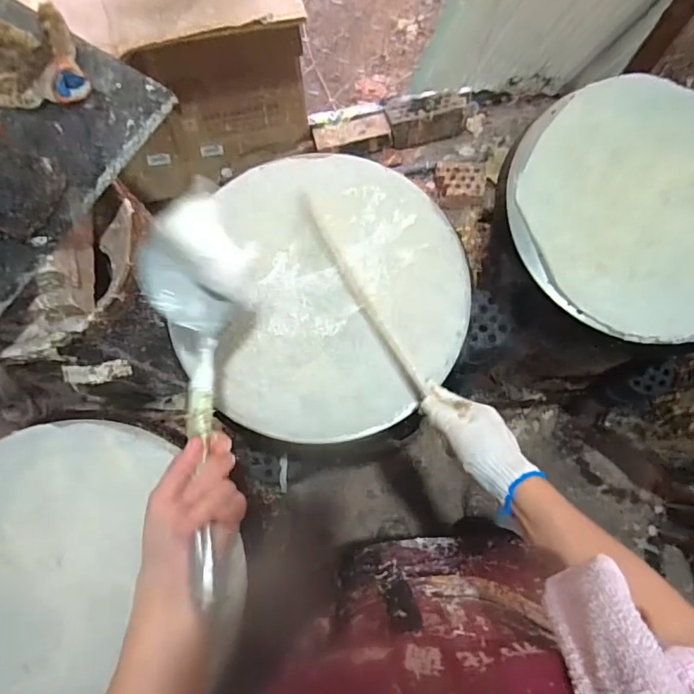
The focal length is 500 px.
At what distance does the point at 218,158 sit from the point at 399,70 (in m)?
0.729

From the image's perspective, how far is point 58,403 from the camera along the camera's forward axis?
146.4cm

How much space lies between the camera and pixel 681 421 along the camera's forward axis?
3.064 feet

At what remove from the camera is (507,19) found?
1199 mm

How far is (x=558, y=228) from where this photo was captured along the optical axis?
0.681 m

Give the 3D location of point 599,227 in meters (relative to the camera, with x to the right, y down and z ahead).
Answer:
(0.352, -0.165, 0.677)

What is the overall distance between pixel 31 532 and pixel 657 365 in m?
1.075

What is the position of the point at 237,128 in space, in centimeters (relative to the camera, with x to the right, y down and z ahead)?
(-31.7, -64.6, 159.6)

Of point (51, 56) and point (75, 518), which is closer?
point (75, 518)

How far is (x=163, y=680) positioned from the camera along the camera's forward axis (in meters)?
0.381

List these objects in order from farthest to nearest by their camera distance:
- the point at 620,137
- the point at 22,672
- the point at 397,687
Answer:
the point at 620,137 > the point at 22,672 > the point at 397,687

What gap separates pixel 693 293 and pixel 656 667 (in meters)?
0.558

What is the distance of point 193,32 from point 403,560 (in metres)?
1.129

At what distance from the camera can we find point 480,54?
1301 millimetres

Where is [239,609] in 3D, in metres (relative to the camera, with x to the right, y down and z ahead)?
(-0.124, 0.312, 0.589)

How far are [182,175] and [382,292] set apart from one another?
46.91 inches

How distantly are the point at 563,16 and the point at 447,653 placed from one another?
4.761 ft

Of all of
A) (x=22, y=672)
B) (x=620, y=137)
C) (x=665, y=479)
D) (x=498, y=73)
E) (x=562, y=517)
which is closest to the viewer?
(x=562, y=517)

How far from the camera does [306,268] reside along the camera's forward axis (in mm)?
673

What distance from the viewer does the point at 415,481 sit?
1.377 m

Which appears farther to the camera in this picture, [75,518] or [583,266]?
[583,266]

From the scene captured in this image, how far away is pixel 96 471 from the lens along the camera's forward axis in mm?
611

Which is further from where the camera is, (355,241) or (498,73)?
(498,73)
